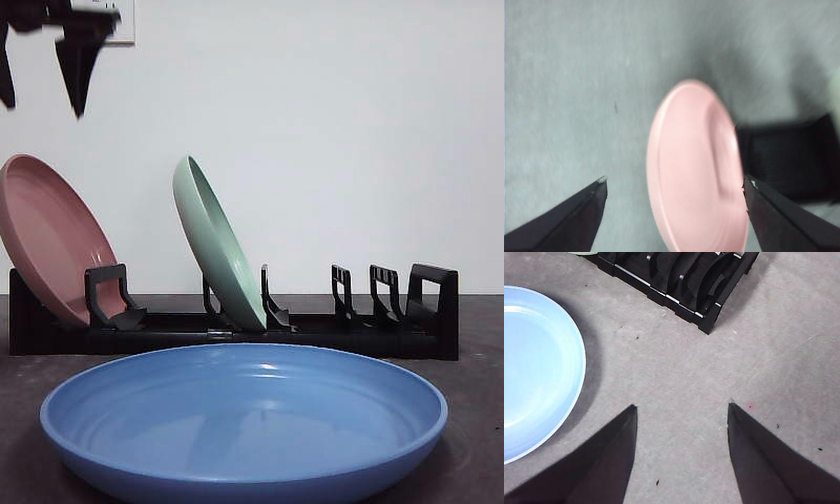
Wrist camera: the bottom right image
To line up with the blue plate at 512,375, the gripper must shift left.
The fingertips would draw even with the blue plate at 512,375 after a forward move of 21 cm.
